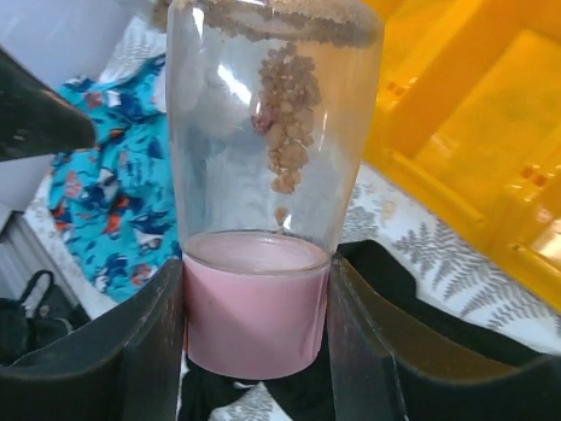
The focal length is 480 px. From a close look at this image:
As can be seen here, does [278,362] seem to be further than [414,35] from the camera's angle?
No

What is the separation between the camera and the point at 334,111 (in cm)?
12.3

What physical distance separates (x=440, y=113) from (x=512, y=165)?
2.81 inches

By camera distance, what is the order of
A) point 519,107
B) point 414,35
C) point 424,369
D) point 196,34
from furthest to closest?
point 414,35, point 519,107, point 196,34, point 424,369

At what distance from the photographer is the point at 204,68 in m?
0.117

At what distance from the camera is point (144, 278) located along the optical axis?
553mm

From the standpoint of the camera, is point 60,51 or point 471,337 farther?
point 60,51

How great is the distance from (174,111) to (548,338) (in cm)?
32.4

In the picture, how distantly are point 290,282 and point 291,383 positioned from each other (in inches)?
12.19

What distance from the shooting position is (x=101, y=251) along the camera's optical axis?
599 millimetres

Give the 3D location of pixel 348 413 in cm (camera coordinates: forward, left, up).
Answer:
(10.5, -1.5, -4.5)

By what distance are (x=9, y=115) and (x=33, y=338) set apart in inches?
17.86

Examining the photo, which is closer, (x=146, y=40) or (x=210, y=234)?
(x=210, y=234)

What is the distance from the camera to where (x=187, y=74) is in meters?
0.120

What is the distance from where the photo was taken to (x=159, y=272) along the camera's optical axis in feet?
0.416

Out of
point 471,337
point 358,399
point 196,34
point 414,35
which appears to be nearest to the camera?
point 358,399

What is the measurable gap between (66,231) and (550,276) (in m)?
0.617

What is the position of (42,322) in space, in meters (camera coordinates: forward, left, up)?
(0.598, 0.306, -0.145)

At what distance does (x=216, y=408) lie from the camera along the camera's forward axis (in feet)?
1.555

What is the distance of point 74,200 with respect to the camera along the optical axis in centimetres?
67.4

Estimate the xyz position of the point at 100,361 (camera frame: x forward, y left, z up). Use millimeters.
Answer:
(68, 26, -22)

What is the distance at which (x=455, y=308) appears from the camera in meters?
0.377

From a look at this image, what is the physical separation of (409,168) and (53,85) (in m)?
0.616
